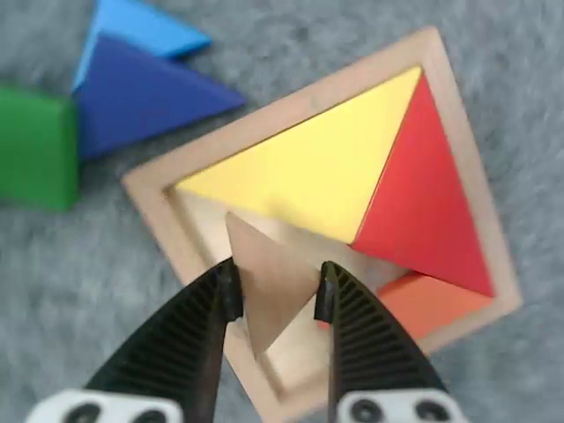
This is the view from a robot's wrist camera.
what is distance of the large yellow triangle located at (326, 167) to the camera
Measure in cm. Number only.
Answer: 14.7
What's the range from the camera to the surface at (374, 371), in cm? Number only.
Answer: 8.6
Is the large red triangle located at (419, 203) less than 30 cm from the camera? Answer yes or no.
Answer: yes
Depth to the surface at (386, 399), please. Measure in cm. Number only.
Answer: 7.7
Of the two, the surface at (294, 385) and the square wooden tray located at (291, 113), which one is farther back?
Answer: surface at (294, 385)
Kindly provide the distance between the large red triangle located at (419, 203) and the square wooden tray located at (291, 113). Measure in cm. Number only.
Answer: 6.1
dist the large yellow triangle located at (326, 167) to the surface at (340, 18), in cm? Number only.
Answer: 5.5
